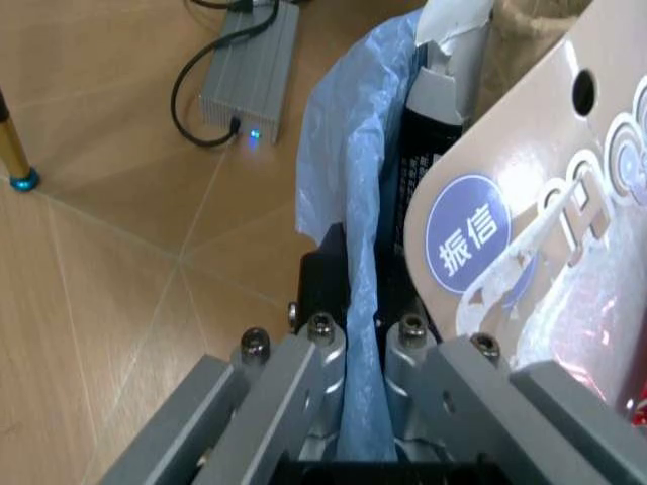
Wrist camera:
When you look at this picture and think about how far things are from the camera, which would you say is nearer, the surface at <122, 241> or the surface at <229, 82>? The surface at <122, 241>
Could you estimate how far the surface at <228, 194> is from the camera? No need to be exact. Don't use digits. Fifty-five centimetres
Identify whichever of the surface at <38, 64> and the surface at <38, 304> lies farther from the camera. The surface at <38, 64>
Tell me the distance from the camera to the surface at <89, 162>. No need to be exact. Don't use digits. Fifty-one centimetres
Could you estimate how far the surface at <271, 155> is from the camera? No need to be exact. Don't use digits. Fifty-nine centimetres
